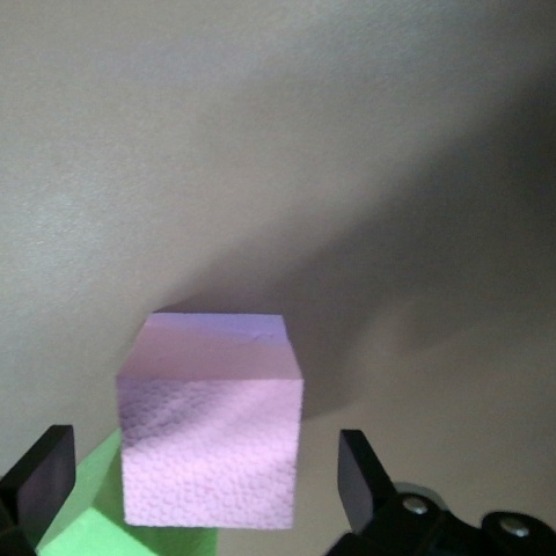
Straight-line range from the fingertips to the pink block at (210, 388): 3.8cm.
